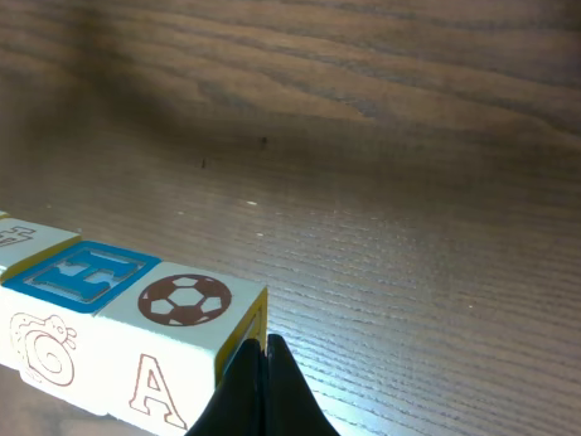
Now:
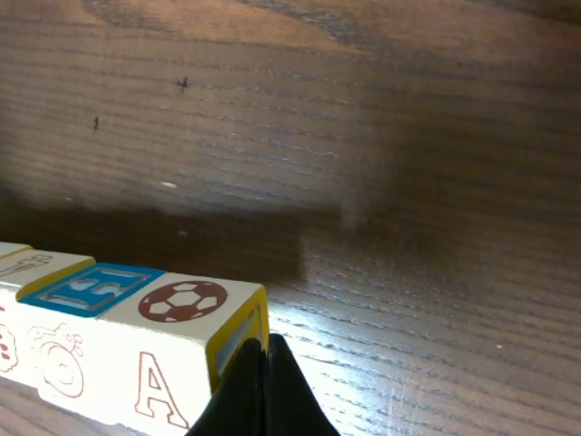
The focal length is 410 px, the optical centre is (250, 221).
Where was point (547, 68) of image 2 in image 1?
[491, 133]
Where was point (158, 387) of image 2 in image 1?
moved
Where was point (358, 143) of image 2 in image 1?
[377, 176]
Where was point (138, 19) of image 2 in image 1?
[235, 100]
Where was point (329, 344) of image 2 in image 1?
[359, 309]
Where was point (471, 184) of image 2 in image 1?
[449, 202]
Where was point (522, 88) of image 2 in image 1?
[477, 144]
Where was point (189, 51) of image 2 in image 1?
[269, 119]
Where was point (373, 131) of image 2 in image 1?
[387, 169]
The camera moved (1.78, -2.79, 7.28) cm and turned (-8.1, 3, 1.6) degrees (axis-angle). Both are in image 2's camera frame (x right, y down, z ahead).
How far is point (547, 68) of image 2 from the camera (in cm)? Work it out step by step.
Match in image 1: (491, 133)
Lens distortion: small
Corrected for the turn = (491, 133) rotated by (8.1, -3, -1.6) degrees = (469, 67)
Disparity in x = 469 - 547 = -78 px
Pixels from centre = 469 - 250 = 219 px
Depth = (focal length * move right - pixels from centre * move ahead) / disparity = (410 * 1.78 - 219 * 7.28) / (-78) = (729.8 - 1594.32) / (-78) = -864.52 / (-78) = 11.1 cm
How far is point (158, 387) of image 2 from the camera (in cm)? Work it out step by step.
Match in image 1: it moved, so can't triangulate
Estimated depth ~ 9.2 cm
